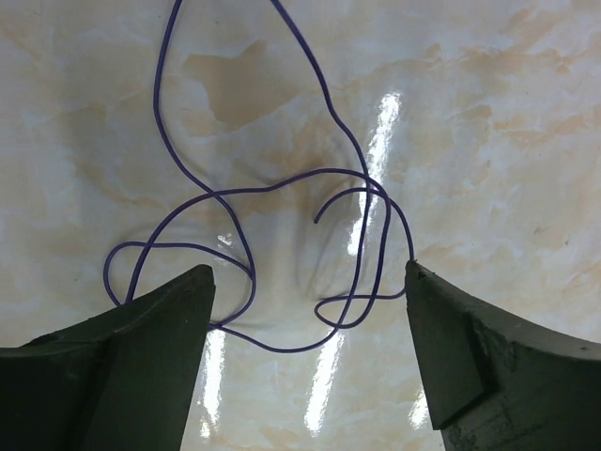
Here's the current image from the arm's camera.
- Tell me if pixel x=506, y=265 is nearer to the camera than 10 cm. Write 1 for yes and 0 for no.
- 0
- Tell me if pixel x=490, y=363 is nearer to the camera than 3.2 cm. Write 1 for yes and 0 for no.
- 0
- Tell me if pixel x=340, y=318 is nearer to the camera than 40 cm. Write 1 for yes and 0 for no.
- 1
- Tell me if pixel x=438, y=239 is nearer to the camera than 40 cm. Write 1 for yes and 0 for no.
- 1
- Tell me if pixel x=318, y=430 is nearer to the camera than 9.3 cm. Write 1 for yes and 0 for no.
- 0
- Tell me if pixel x=510, y=77 is nearer to the camera than 20 cm. Write 1 for yes and 0 for no.
- 1
- What's the camera's distance to pixel x=475, y=279?
- 20.2 cm
- Pixel x=490, y=363 and pixel x=318, y=430: distance?
- 18.4 cm
